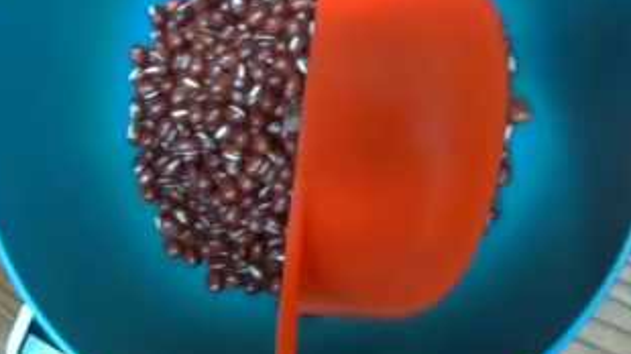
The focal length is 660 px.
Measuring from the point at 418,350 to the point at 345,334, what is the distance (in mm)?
24

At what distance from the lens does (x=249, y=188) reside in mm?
203

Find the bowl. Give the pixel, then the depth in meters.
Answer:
[33,216], 0.177 meters

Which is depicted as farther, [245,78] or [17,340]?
[17,340]

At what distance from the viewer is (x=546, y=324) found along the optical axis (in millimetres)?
154

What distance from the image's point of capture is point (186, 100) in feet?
0.685

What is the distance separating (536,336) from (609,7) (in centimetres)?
7.8

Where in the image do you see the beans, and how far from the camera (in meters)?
(210, 135), 0.205 meters

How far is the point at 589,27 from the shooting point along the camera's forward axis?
6.45 inches

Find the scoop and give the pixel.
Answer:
(399, 135)

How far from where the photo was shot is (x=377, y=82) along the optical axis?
0.105m

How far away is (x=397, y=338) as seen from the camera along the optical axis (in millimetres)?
192

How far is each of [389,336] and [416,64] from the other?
0.109 meters

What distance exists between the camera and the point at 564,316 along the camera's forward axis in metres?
0.150

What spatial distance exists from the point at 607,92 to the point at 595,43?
13 mm

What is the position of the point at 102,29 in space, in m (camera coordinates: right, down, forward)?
(-0.065, -0.045, 0.201)

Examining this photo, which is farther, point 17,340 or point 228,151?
point 17,340

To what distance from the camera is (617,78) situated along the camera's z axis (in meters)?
0.156

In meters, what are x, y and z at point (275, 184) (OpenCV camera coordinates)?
(-0.012, 0.002, 0.202)
